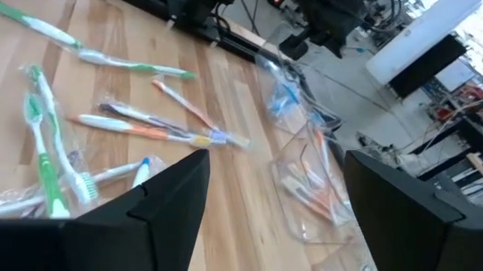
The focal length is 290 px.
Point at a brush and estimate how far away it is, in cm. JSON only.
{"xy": [91, 56], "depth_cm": 39.0}
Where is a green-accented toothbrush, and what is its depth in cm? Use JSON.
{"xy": [57, 209], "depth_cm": 23.2}
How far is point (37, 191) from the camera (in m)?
0.249
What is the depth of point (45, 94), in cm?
30.2
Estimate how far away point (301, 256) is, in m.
0.413
